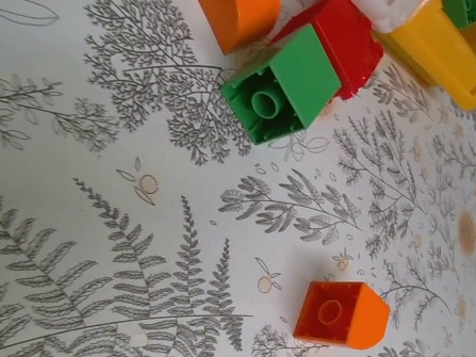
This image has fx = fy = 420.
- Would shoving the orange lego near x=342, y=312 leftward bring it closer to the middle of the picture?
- yes
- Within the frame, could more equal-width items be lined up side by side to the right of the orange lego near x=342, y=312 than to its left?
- no
